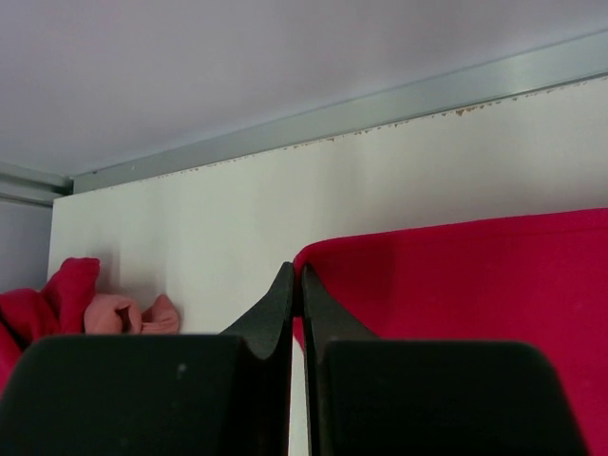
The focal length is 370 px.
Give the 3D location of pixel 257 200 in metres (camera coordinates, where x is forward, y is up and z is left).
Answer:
(0.248, 0.019, 0.031)

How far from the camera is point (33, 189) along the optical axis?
14.11 inches

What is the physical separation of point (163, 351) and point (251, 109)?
0.764 ft

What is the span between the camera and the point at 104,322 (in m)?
0.242

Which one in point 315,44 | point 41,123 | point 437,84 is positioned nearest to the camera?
point 315,44

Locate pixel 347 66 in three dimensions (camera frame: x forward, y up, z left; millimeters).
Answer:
(201, 89, -23)

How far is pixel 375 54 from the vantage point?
7.52 inches

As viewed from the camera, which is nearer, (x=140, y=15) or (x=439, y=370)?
(x=439, y=370)

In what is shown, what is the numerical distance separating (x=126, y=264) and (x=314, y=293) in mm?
241

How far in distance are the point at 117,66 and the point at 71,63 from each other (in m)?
0.022

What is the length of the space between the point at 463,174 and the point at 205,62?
0.145m

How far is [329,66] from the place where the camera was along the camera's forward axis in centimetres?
20.1

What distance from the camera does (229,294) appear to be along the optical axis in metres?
0.248

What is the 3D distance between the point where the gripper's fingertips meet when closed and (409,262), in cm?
4.6

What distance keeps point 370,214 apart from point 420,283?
6.8 cm

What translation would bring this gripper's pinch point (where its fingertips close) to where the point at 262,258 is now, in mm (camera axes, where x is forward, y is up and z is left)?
(90, 0, 24)

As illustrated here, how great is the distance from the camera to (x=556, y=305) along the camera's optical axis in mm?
137

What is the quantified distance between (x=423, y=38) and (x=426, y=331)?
13.7 cm

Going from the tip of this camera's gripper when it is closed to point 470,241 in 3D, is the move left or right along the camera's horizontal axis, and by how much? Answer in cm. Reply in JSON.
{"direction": "right", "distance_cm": 6.7}

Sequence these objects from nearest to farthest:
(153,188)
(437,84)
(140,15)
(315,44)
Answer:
(140,15) < (315,44) < (437,84) < (153,188)

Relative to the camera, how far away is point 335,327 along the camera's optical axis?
0.282 ft

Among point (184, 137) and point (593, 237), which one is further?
point (184, 137)

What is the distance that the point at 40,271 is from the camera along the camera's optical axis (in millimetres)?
371

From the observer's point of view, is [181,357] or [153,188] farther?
[153,188]

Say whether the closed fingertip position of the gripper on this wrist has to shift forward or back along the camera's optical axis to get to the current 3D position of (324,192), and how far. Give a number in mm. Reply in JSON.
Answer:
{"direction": "forward", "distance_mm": 76}

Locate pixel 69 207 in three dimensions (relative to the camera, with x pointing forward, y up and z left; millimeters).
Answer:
(351, 21, 224)

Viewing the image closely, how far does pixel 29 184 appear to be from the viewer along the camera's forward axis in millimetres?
354
